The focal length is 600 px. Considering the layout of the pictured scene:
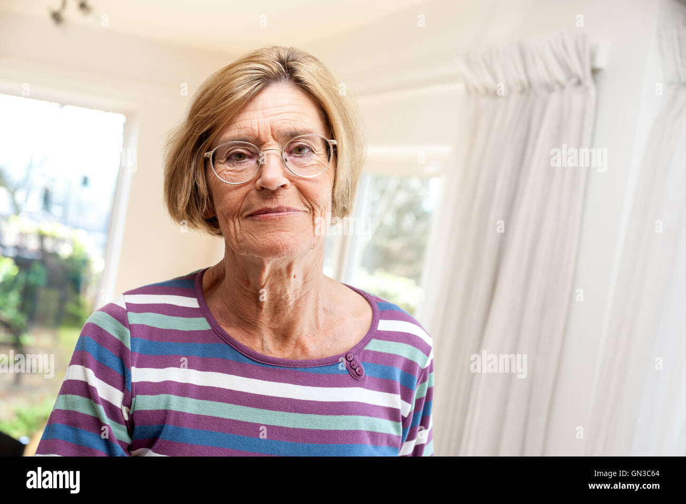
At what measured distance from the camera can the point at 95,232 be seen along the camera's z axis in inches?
177

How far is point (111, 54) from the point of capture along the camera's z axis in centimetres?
420

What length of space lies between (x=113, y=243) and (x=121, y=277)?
0.27 metres

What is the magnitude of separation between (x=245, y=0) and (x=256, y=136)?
8.88 feet

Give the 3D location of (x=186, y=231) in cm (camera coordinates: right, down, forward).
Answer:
(-116, -15, 444)

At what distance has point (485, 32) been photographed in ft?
8.26

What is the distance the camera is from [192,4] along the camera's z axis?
351cm

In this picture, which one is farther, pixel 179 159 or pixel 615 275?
pixel 615 275

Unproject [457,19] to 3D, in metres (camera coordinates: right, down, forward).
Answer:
(0.51, -1.04, 2.69)

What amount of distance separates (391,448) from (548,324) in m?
1.09

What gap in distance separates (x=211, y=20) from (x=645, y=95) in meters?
2.79

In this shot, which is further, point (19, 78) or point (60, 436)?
point (19, 78)

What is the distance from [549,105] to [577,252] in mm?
506

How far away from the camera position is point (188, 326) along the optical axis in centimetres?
95

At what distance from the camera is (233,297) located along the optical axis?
1.00 meters

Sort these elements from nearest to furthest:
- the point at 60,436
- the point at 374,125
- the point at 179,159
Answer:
the point at 60,436, the point at 179,159, the point at 374,125

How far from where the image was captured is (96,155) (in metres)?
4.39

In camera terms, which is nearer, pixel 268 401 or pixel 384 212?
pixel 268 401

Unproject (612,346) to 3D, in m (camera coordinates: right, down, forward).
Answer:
(0.78, 0.27, 1.74)

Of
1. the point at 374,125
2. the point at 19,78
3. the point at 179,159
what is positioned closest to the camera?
the point at 179,159

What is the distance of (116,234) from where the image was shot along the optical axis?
4.46 metres

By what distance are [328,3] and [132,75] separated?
1.75 metres

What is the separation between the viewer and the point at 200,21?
12.5ft
